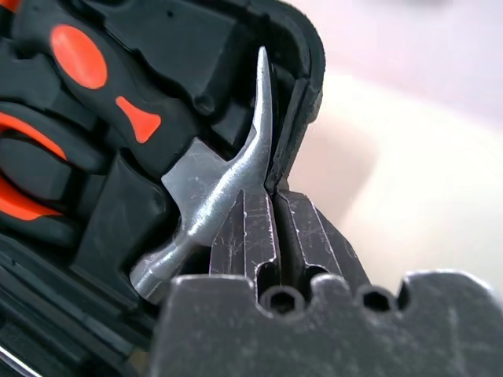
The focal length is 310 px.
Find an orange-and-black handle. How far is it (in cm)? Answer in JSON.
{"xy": [158, 127], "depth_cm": 9.7}
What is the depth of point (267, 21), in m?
0.089
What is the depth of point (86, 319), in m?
0.103
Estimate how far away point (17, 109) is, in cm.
10.8
